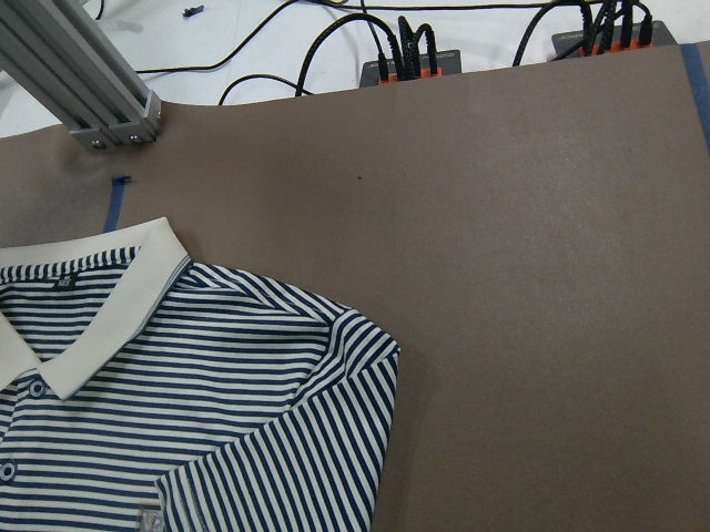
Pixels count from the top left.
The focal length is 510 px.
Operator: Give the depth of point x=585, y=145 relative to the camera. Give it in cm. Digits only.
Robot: 32.1
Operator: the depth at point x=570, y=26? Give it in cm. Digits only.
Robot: 47.5
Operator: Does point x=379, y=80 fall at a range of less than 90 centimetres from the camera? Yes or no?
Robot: yes
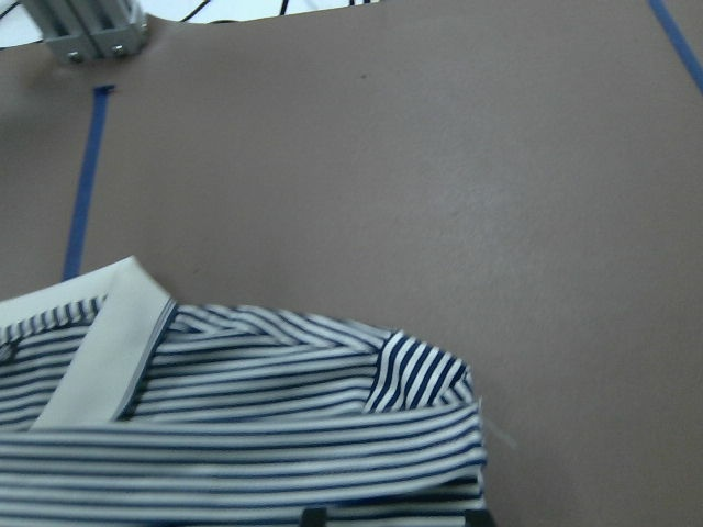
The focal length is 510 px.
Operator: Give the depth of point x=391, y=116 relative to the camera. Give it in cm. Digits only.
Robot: 33.2
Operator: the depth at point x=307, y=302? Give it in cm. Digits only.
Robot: 27.3
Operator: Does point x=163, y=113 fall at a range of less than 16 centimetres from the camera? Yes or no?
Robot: no
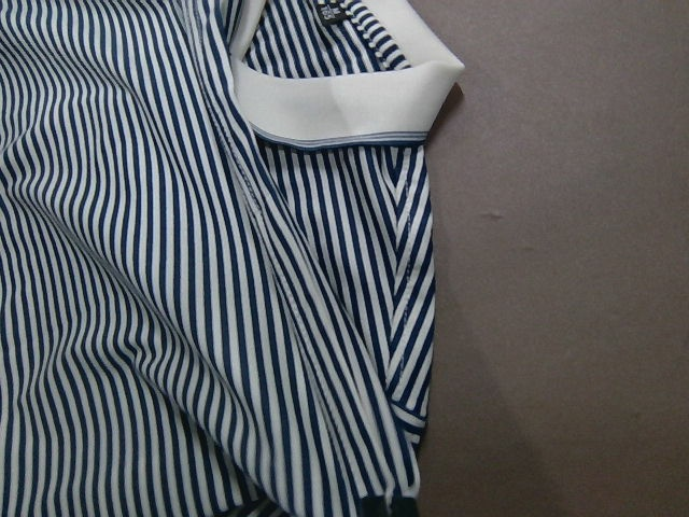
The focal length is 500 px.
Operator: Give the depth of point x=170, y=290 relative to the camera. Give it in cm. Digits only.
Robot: 22.7
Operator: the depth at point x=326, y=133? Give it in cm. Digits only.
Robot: 23.8
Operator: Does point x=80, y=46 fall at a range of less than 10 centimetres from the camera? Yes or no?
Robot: no
